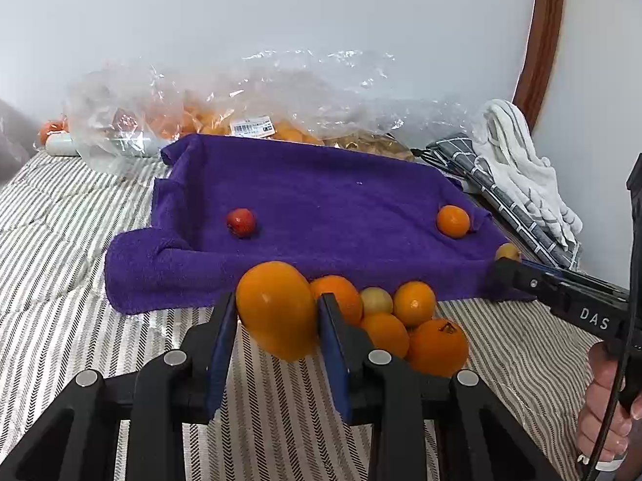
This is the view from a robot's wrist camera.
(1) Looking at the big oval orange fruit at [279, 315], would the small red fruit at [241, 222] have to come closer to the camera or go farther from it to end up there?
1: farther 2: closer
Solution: 2
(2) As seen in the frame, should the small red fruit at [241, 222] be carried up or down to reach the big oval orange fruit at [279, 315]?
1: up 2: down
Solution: 2
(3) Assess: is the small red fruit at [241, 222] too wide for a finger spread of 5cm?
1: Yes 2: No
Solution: 2
